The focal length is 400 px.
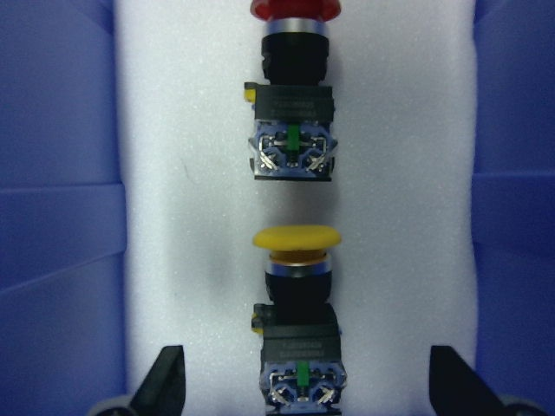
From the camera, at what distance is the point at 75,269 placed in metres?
0.156

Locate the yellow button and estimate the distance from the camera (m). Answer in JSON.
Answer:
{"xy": [293, 238], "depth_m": 0.173}

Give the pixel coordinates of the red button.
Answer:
(293, 9)

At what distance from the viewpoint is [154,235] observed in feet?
0.646

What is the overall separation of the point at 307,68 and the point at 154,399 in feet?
0.431

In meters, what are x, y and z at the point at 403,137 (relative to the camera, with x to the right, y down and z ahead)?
(0.059, -0.035, 0.192)

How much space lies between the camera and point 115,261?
18.9 cm

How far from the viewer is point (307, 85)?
6.55 inches

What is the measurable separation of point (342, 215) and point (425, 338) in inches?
2.86

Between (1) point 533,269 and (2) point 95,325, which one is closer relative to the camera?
(1) point 533,269

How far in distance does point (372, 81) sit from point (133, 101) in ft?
0.377

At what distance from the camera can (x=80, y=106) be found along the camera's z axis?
164mm

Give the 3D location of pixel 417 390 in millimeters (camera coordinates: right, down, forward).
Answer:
(68, 89, 198)

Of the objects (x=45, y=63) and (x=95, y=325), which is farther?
(x=95, y=325)

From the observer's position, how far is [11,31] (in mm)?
126

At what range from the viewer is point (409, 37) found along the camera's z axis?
0.189 m

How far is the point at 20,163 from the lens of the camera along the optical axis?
12.8 cm

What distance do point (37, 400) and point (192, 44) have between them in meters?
0.159

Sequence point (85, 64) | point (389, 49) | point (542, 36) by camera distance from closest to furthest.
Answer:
point (542, 36)
point (85, 64)
point (389, 49)
